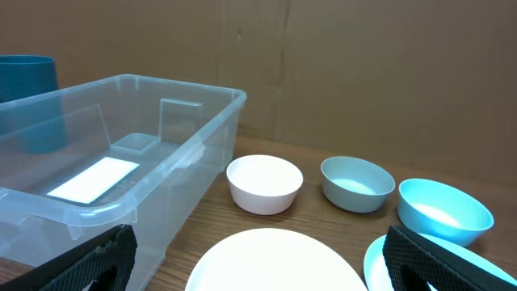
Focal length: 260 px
Would packing the dark blue cup away shrink the tally of items right of the gripper in the camera's view?
no
To slide the dark blue cup toward the centre of the photo, which side of it should you push on, right or left?
left
